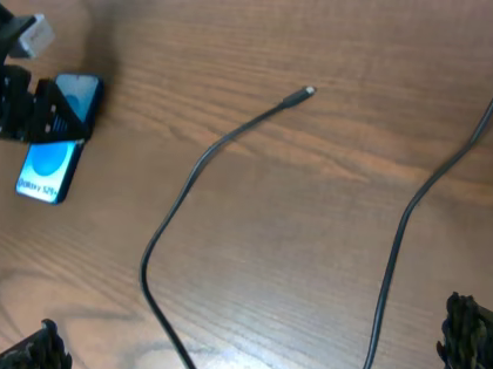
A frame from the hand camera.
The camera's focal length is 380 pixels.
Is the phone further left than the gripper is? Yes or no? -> Yes.
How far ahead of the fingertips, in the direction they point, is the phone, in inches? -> 13.4 inches.
